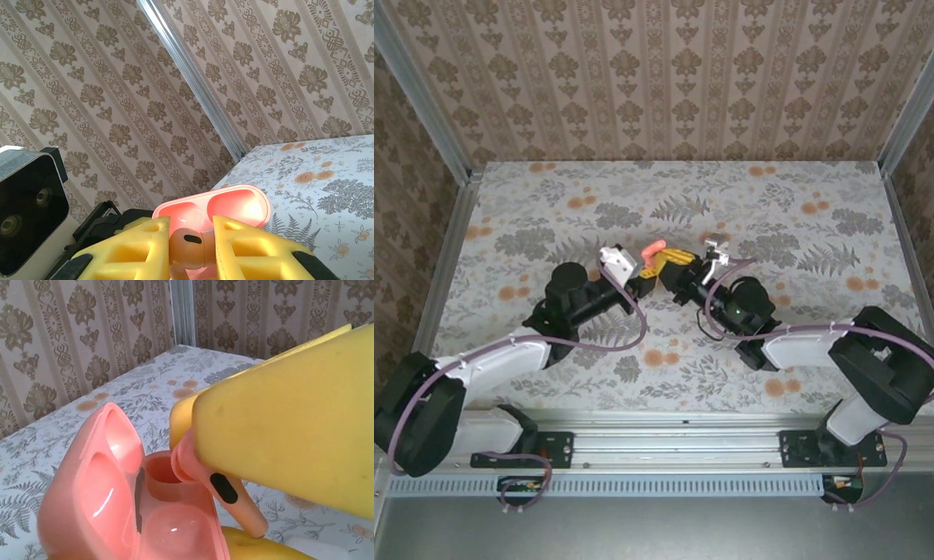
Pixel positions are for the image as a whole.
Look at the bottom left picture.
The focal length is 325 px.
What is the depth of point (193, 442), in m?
0.069
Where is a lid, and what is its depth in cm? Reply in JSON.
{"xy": [91, 507], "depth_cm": 6.4}
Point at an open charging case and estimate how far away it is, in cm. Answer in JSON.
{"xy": [161, 557], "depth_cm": 7.0}
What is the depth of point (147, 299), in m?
0.742
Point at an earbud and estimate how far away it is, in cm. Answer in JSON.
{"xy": [226, 490], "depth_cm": 6.9}
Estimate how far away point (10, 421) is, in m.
0.556
